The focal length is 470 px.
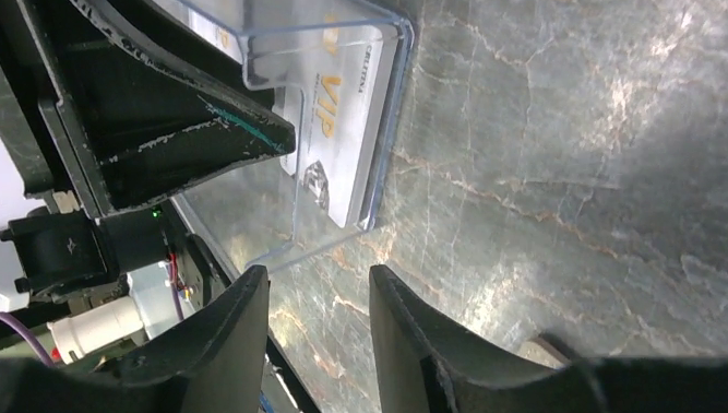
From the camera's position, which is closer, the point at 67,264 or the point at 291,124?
the point at 291,124

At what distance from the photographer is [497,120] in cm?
14.3

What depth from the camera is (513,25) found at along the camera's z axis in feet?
0.429

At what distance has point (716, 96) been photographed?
10.1cm

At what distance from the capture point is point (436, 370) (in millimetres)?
70

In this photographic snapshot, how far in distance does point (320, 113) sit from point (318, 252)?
0.282 feet

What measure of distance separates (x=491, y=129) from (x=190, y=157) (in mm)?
115

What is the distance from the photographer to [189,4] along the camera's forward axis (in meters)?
0.286

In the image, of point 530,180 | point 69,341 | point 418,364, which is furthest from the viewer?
point 69,341

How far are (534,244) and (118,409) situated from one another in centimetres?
12.6

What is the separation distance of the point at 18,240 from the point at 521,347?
1.375 feet

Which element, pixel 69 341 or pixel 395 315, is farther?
pixel 69 341

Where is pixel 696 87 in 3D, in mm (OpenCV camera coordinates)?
(68, -24, 103)

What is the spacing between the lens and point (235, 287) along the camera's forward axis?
11.8cm

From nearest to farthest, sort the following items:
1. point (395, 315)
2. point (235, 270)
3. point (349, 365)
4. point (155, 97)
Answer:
point (395, 315) → point (155, 97) → point (349, 365) → point (235, 270)

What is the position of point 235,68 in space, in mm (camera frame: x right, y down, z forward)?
(-57, -61, 207)

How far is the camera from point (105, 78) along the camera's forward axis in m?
0.154

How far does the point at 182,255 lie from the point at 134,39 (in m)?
0.346

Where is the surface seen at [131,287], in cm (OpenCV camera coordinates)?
(-47.4, 16.6, 91.8)

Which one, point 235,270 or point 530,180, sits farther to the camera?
point 235,270

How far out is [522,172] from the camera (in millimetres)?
141

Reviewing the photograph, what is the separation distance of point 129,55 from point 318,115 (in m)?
0.075

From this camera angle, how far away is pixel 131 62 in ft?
0.506
